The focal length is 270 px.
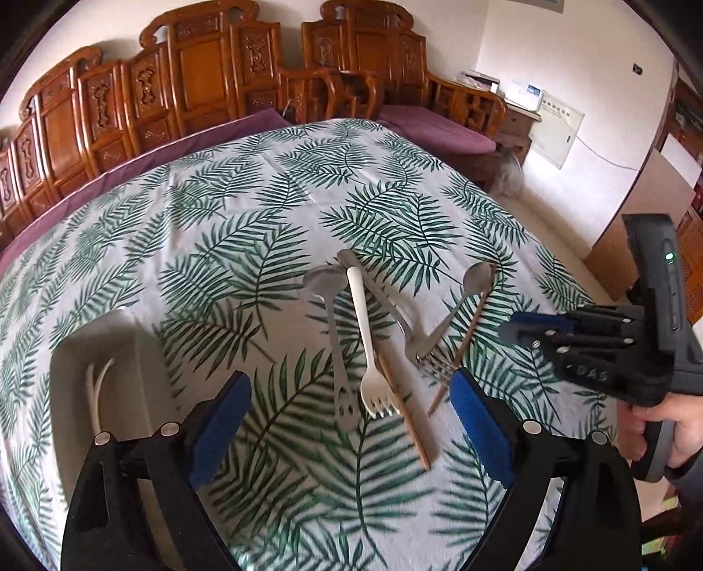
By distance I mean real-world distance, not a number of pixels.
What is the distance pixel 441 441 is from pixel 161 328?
0.889 ft

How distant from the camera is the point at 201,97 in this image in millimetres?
749

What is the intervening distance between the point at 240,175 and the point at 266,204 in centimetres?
11.1

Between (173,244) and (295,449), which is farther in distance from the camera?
(173,244)

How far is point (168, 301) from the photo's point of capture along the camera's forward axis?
0.772 feet

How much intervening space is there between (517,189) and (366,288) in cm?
170.7

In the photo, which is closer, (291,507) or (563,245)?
(291,507)

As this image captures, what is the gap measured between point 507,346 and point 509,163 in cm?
160.5

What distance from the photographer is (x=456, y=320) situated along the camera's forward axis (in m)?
0.25

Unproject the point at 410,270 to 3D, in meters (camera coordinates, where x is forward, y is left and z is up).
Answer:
(0.284, -0.063, 0.031)

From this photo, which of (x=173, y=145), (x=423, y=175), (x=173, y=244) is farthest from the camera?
(x=173, y=145)

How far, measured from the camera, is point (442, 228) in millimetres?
334

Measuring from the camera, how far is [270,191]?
0.36 m

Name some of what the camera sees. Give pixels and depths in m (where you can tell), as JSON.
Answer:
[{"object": "metal fork", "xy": [416, 343], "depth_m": 0.232}, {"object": "white plastic fork", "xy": [366, 334], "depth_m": 0.226}, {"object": "metal spoon", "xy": [478, 276], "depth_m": 0.277}, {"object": "leaf-print tablecloth", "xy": [246, 211], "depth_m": 0.324}, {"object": "white utensil", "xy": [95, 387]}, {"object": "grey tray", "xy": [132, 347], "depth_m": 0.193}]

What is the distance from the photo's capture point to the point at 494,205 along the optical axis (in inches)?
15.49

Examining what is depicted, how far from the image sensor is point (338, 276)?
27.0 cm

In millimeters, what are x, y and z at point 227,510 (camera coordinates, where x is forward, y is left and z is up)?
(136, 90, -153)

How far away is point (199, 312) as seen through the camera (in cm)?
23.3
